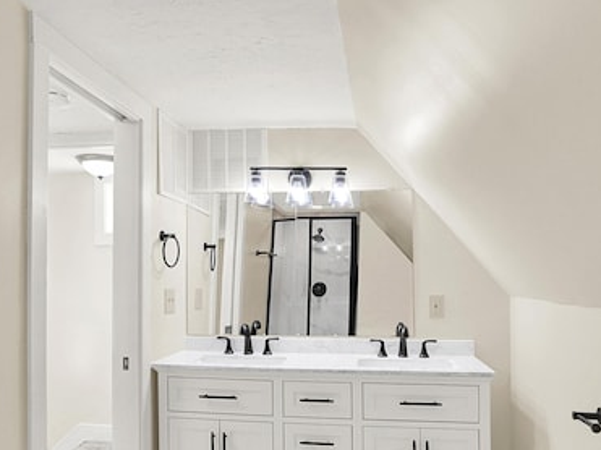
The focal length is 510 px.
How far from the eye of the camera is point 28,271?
1603 millimetres

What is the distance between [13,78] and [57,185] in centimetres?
265

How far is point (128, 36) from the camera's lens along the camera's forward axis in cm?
190

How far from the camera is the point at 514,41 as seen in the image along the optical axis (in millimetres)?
905

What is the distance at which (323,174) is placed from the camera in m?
3.08

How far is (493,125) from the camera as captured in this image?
1.25 meters

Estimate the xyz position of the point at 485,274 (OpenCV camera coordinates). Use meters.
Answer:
(0.99, 0.27, 2.79)

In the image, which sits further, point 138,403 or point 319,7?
point 138,403

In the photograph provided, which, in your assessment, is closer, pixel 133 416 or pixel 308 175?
pixel 133 416

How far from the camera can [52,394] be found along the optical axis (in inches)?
149

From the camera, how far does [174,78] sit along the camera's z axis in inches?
91.5

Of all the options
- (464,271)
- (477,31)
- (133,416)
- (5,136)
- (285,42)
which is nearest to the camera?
(477,31)

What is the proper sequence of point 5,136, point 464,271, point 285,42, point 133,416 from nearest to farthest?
point 5,136
point 285,42
point 133,416
point 464,271

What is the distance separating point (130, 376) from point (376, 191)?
166 cm

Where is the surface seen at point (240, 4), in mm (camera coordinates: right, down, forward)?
(-193, -697, 1689)

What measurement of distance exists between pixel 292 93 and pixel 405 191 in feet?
2.93

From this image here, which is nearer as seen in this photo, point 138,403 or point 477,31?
point 477,31

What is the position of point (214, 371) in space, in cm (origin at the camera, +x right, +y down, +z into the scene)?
(-41, 70, 240)

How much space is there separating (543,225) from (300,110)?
165cm

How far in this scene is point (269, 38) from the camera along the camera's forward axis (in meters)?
1.93

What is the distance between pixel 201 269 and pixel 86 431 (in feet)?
6.56

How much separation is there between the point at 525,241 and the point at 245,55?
1258 mm

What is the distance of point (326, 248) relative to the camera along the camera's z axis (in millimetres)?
2980
